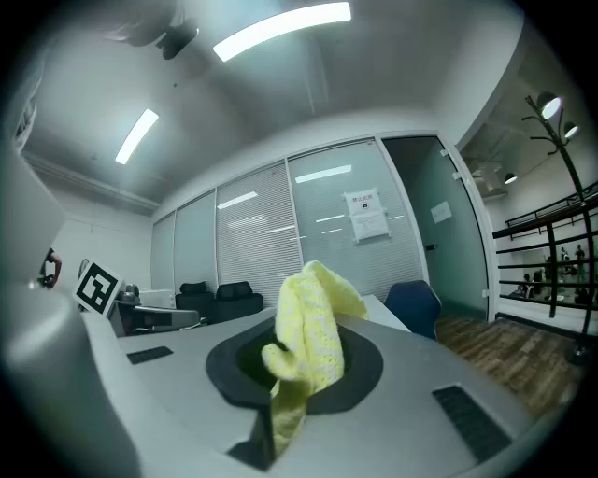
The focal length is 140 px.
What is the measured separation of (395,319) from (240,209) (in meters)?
1.829

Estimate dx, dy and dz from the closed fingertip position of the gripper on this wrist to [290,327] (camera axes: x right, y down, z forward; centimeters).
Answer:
(0.3, 0.1, -3.1)

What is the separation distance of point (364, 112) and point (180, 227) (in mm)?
3389

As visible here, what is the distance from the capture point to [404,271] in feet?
3.541

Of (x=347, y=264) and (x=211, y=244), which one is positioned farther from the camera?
(x=211, y=244)

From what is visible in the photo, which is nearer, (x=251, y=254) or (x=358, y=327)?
(x=358, y=327)

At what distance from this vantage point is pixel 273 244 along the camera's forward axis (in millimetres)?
1480

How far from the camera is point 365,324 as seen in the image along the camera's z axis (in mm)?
71

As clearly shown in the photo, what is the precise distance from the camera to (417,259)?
1.061 metres

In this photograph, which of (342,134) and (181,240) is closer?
(342,134)

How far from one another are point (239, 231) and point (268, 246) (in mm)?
452

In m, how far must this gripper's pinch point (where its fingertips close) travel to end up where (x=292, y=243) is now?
1.314

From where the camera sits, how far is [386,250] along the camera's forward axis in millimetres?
1160

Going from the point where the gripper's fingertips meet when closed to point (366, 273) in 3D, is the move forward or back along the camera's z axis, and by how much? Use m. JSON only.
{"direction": "forward", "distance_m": 1.071}

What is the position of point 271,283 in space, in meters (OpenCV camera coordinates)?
(-0.263, 0.478, 1.406)

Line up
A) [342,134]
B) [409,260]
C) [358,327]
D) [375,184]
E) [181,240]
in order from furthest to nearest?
[181,240] → [342,134] → [375,184] → [409,260] → [358,327]

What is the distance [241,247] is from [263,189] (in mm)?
761

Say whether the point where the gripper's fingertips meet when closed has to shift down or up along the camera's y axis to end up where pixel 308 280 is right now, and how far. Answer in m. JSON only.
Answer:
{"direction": "up", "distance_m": 0.024}

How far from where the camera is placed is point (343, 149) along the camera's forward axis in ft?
4.766

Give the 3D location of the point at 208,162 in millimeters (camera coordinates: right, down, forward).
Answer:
(-1565, -1325, 2100)

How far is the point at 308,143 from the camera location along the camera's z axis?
1586 millimetres

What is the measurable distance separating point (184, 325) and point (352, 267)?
1274 millimetres

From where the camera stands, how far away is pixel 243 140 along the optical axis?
1.946 meters

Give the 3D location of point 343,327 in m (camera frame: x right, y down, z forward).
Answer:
(0.027, 0.053, 0.072)

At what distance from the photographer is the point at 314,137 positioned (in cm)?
157.8

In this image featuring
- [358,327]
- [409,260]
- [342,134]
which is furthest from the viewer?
[342,134]

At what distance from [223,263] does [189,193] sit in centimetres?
159.1
